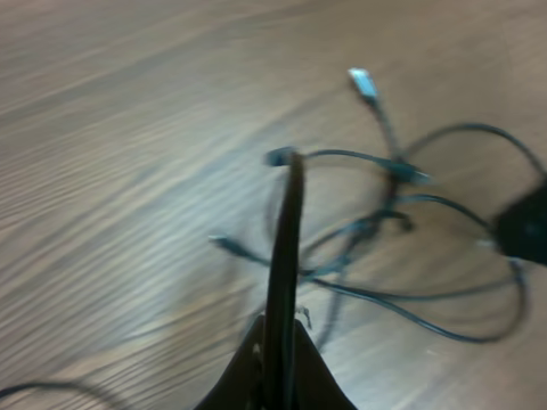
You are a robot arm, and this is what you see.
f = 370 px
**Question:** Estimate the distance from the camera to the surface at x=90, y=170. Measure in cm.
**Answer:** 31.7 centimeters.

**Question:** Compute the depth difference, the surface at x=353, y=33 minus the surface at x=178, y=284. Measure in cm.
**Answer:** 6.1 centimeters.

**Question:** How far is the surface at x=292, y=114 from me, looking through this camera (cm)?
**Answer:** 35.0 centimeters.

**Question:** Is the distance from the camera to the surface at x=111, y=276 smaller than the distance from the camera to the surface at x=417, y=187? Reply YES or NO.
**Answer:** YES.

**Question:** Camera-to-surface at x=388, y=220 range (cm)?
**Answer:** 34.6 centimeters.

